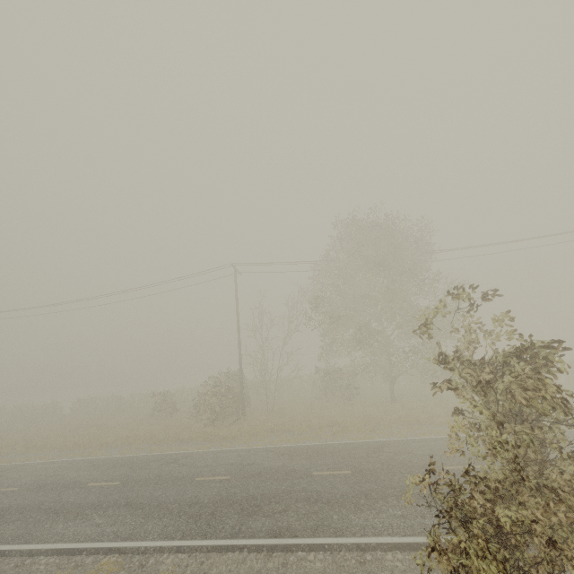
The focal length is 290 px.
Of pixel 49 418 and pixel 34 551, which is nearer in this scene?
pixel 34 551

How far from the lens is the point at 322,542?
7832 millimetres

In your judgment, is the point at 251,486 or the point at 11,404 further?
the point at 11,404

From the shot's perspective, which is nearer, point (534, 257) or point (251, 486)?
point (251, 486)

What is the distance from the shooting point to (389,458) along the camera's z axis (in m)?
12.1

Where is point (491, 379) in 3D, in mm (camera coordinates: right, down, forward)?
(4099, 1865, 5766)

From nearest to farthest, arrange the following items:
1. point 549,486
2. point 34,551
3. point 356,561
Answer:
point 549,486
point 356,561
point 34,551

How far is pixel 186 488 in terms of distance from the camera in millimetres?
11414

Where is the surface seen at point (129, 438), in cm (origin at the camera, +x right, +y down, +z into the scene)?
(-1040, 999, 1897)

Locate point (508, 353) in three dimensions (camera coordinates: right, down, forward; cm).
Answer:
(408, 123, 530)

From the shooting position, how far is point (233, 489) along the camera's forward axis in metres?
11.0

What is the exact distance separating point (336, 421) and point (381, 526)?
35.0 ft

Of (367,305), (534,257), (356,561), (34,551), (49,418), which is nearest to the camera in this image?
(356,561)

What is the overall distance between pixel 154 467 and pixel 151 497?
3.12 m

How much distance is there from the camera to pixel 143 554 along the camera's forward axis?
27.0 feet

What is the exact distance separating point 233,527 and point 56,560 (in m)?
5.17

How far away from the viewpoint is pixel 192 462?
46.1ft

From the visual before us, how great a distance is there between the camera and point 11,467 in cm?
1614

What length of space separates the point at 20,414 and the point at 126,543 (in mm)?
33731

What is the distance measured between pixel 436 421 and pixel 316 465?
8.86m

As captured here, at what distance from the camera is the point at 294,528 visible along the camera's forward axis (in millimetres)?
8453

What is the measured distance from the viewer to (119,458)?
51.8 ft
